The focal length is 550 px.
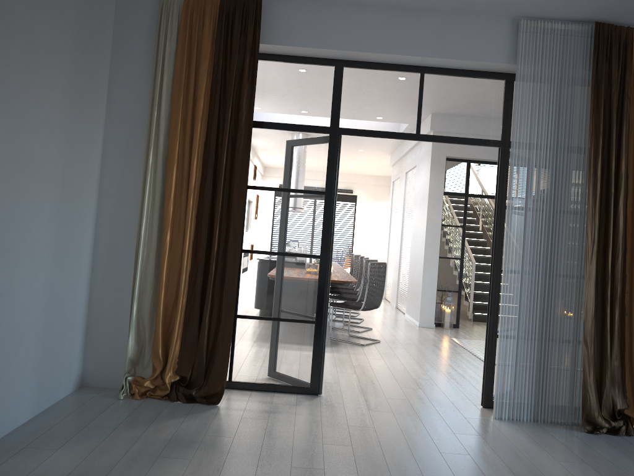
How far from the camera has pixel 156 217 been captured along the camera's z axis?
410 cm

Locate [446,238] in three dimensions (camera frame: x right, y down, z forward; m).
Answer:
(2.08, 0.24, 8.80)

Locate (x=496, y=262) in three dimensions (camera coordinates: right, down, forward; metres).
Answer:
(1.44, 0.31, 4.41)

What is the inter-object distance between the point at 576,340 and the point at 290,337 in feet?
7.16

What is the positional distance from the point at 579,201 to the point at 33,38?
385cm

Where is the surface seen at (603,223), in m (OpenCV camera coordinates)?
(2.14, 0.00, 4.10)

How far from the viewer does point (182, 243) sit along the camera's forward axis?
4.09 m

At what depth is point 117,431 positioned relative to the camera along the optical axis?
10.8 ft

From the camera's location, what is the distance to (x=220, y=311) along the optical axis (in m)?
4.00

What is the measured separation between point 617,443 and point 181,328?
10.4ft

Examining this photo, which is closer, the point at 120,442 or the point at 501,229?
the point at 120,442

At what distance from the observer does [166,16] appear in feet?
13.8

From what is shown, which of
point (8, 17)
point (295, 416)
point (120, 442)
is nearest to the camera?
point (8, 17)

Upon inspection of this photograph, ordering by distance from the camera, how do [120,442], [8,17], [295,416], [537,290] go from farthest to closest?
[537,290], [295,416], [120,442], [8,17]

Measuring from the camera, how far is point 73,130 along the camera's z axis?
145 inches

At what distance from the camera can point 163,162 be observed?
13.6 ft

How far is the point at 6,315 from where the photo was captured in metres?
3.02

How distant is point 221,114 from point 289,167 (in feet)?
2.22

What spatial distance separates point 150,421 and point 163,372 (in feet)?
1.76

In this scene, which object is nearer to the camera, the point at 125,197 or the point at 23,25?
the point at 23,25

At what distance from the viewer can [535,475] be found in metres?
3.12

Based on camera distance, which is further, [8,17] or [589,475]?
[589,475]

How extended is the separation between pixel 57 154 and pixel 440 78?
115 inches
